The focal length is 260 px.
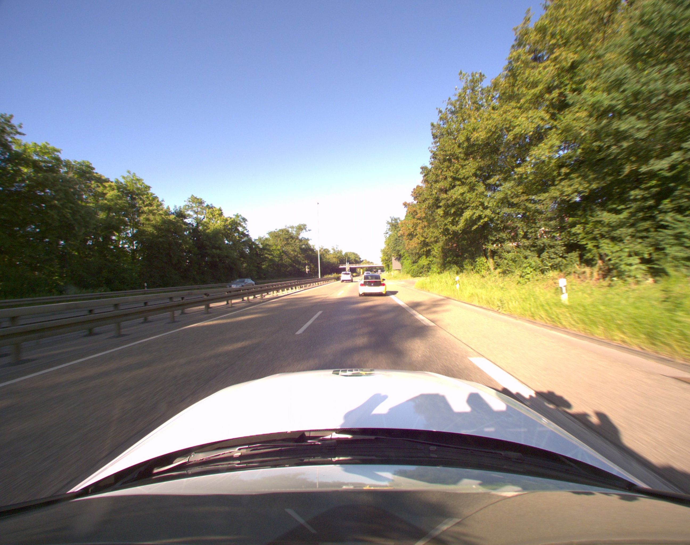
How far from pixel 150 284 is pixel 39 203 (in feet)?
40.7

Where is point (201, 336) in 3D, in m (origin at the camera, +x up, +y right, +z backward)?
(-1.64, -3.77, -6.56)

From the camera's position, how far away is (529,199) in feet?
42.8

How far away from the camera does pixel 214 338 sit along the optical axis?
6.36 metres

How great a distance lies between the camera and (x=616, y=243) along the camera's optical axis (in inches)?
364

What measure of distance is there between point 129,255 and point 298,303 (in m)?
26.7

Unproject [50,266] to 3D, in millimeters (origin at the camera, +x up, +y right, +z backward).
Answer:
(342, -21446, -18517)

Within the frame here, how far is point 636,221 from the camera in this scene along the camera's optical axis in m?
8.56

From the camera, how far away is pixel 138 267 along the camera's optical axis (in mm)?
26970

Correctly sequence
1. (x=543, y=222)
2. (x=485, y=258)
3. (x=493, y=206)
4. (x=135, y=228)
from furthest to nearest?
(x=135, y=228)
(x=485, y=258)
(x=493, y=206)
(x=543, y=222)

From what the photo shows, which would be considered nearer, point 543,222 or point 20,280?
point 20,280

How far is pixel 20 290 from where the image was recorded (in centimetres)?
797

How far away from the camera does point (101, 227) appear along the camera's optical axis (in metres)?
23.3

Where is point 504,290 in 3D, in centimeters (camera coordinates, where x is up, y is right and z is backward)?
(-89, 721, -1205)

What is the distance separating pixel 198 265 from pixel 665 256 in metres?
41.8

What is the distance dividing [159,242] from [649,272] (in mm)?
36040

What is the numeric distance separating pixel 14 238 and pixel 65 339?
58.9 ft

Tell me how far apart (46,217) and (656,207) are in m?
31.7

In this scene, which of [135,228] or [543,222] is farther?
[135,228]

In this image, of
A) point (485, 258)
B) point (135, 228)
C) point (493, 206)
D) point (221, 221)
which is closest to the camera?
point (493, 206)

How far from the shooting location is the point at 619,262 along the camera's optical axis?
825 cm

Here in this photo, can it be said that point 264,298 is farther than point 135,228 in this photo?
No

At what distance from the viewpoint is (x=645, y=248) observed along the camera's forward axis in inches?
309
